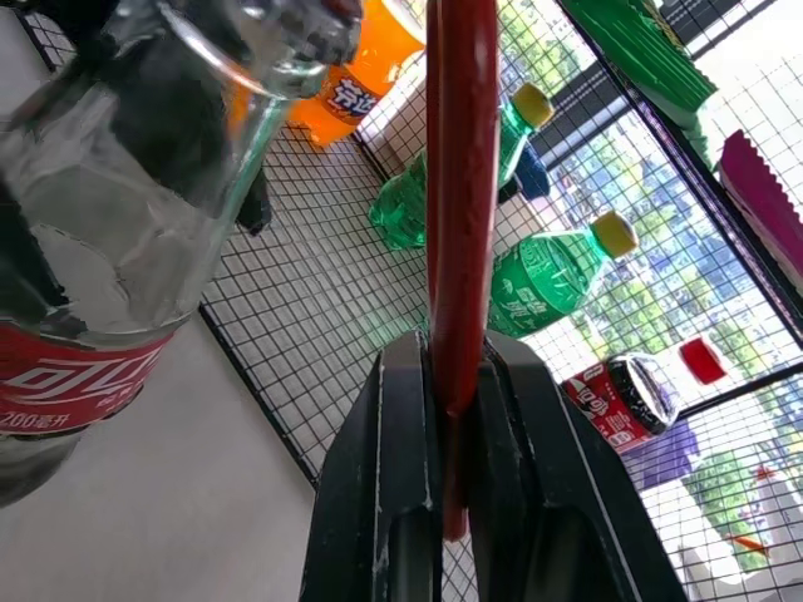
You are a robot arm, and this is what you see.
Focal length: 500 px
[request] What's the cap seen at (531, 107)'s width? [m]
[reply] 0.031
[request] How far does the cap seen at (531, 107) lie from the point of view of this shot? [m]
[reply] 0.357
